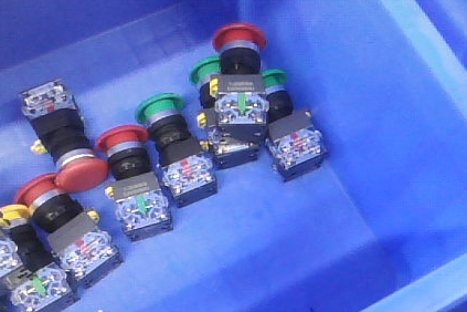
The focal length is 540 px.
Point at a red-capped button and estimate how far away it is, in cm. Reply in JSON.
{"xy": [235, 31], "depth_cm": 38.1}
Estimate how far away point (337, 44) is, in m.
0.330
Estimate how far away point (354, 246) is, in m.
0.397
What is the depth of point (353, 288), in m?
0.388
